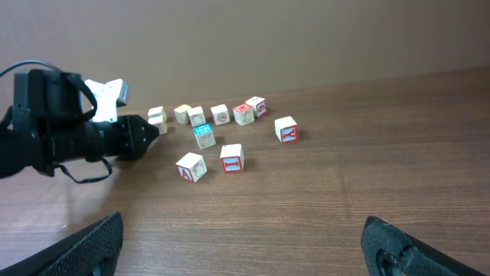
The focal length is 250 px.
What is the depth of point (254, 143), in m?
0.426
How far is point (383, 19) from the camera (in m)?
0.486
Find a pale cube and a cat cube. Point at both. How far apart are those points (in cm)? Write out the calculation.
Pale cube: pixel (181, 110), depth ≈ 52.7 cm
Cat cube: pixel (286, 126), depth ≈ 40.0 cm
Gap across the image ≈ 20.5 cm
Depth gap = 52.7 - 40.0 = 12.7 cm
Straight-line distance = √(gap across the image² + depth gap²) = √(20.5² + 12.7²) = 24.1 cm
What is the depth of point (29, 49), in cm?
59.5
